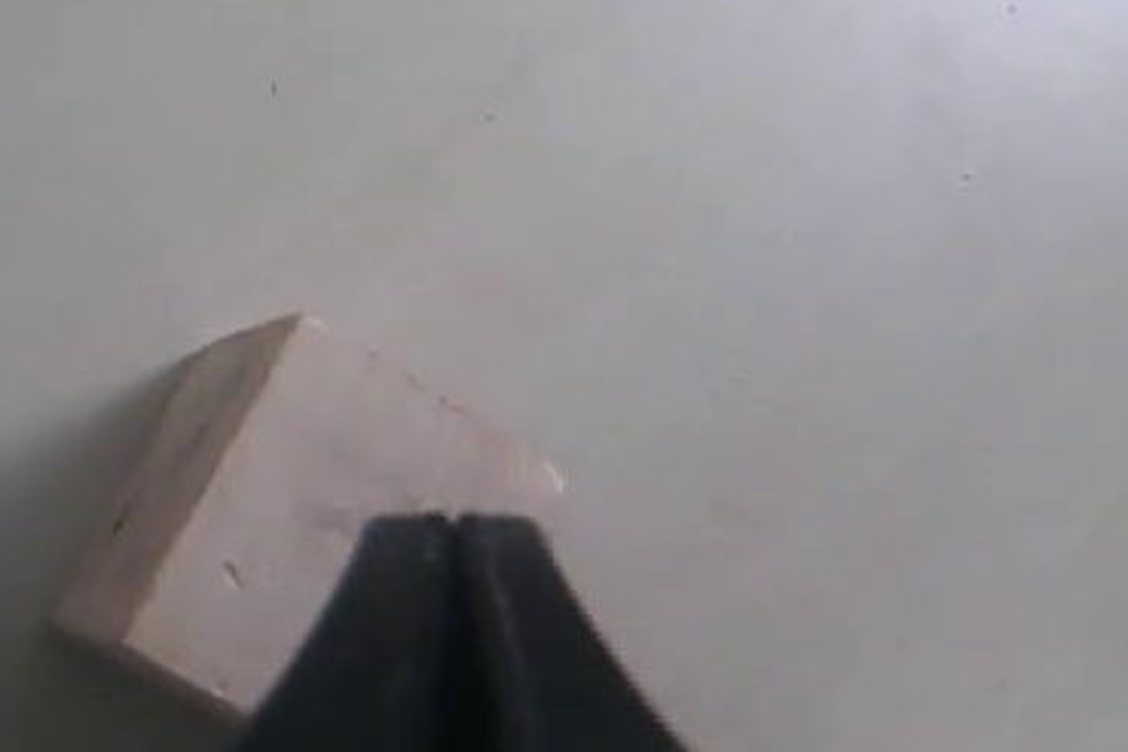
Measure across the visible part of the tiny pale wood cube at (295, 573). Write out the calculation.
True size ~ 4.3 cm
Edge pixels: (224, 710), (405, 367)
Size in the image = sqrt((405 - 224)**2 + (710 - 367)**2) = 388 px
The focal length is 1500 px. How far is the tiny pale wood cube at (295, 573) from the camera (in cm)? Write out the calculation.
Distance from the camera = focal length * true size / size in the image = 1500 * 4.3 / 388 = 16.6 cm
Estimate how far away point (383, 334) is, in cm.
21.7
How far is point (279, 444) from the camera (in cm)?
16.6
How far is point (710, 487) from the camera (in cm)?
23.7
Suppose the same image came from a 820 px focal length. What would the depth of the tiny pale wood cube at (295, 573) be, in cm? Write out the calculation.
Distance from the camera = focal length * true size / size in the image = 820 * 4.3 / 388 = 9.1 cm
